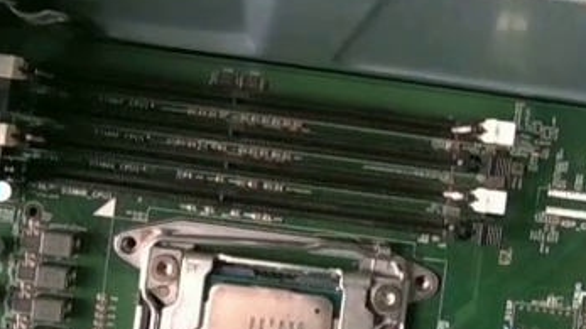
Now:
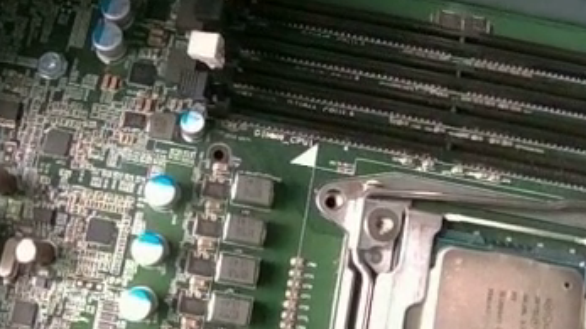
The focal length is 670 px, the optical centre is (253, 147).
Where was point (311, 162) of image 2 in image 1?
[110, 213]
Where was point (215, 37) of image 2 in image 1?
[4, 127]
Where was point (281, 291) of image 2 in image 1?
[90, 321]
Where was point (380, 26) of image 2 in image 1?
[164, 91]
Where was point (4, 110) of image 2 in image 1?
out of view
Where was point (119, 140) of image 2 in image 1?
out of view
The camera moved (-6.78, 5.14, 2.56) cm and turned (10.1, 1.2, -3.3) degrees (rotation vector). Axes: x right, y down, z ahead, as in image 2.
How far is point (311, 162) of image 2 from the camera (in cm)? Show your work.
Match in image 1: (110, 213)
Lens distortion: small
Corrected for the turn = (110, 213) rotated by (-10.1, -1.2, 3.3) degrees = (83, 327)
Parallax in x = 83 - 311 = -228 px
Pixels from centre = 83 - 253 = -170 px
Depth = (focal length · move right - pixels from centre · move ahead) / parallax = (670 · (-6.78) - (-170) · 2.56) / (-228) = (-4542.6 - (-435.2)) / (-228) = -4107.4 / (-228) = 18.0 cm
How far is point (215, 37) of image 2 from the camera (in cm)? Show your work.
Match in image 1: (4, 127)
Lens distortion: small
Corrected for the turn = (4, 127) rotated by (-10.1, -1.2, 3.3) degrees = (-16, 231)
Parallax in x = -16 - 215 = -231 px
Pixels from centre = -16 - 253 = -269 px
Depth = (focal length · move right - pixels from centre · move ahead) / parallax = (670 · (-6.78) - (-269) · 2.56) / (-231) = (-4542.6 - (-688.64)) / (-231) = -3853.96 / (-231) = 16.7 cm
